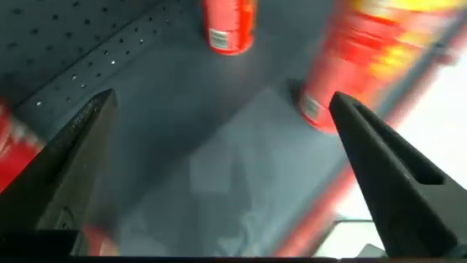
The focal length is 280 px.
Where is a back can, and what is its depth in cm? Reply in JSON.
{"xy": [228, 2], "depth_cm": 28.4}
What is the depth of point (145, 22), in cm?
35.6
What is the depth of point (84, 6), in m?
0.286
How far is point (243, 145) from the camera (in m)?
0.308
